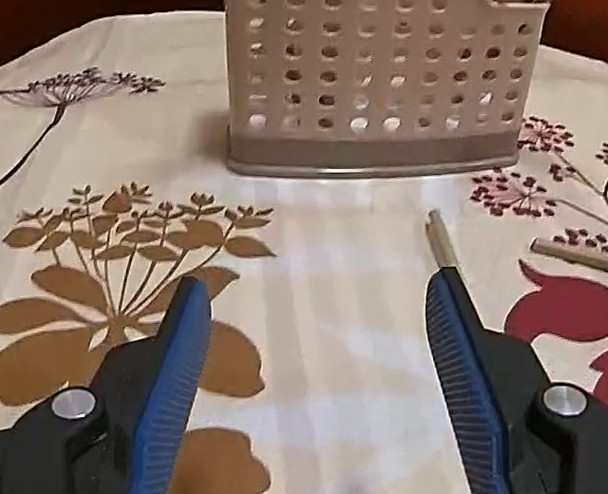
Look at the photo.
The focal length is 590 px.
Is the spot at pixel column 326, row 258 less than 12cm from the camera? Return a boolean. False
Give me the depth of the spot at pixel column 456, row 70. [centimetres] Approximately 30.6cm.
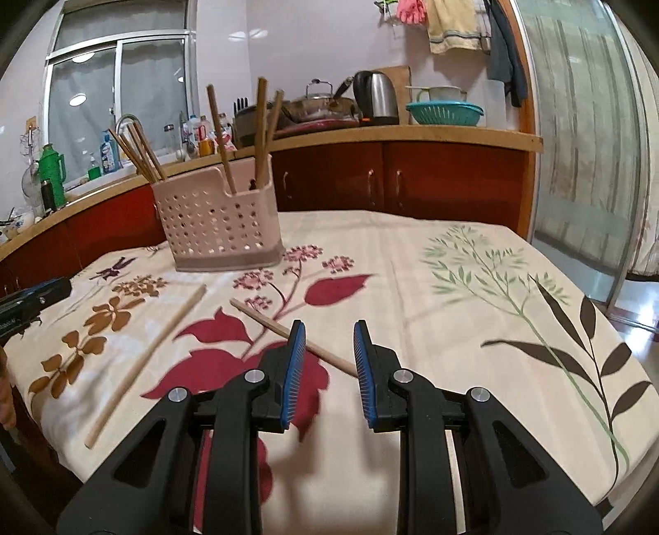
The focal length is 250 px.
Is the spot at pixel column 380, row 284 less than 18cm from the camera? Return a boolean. False
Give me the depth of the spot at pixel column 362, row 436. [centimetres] Approximately 12.6cm.
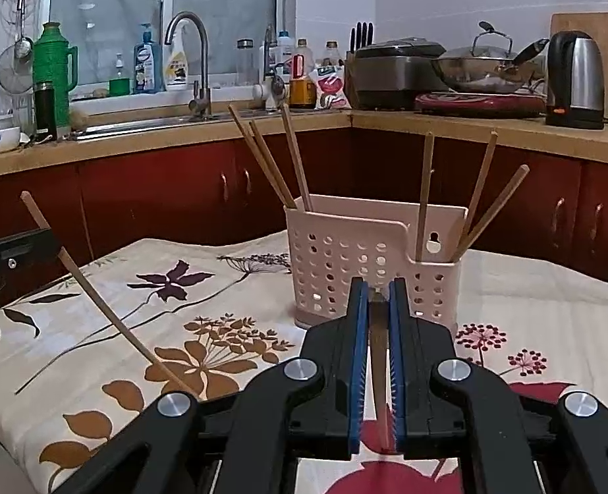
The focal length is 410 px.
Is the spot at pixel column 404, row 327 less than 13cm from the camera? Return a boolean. True
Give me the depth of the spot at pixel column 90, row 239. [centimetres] Approximately 90.2cm.
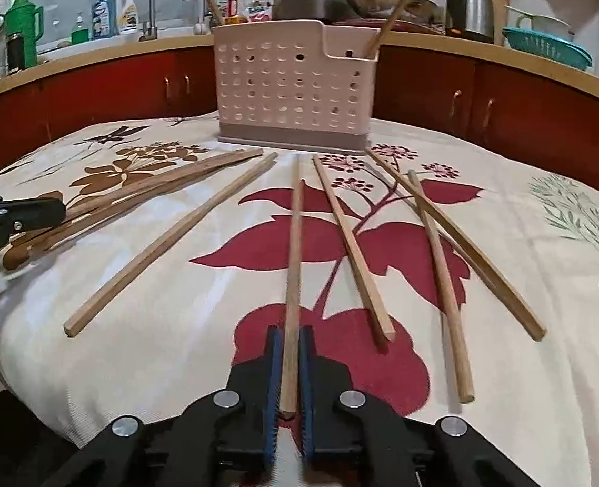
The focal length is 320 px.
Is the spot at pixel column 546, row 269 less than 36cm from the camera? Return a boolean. True
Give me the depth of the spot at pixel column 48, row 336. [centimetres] Approximately 12.0cm.
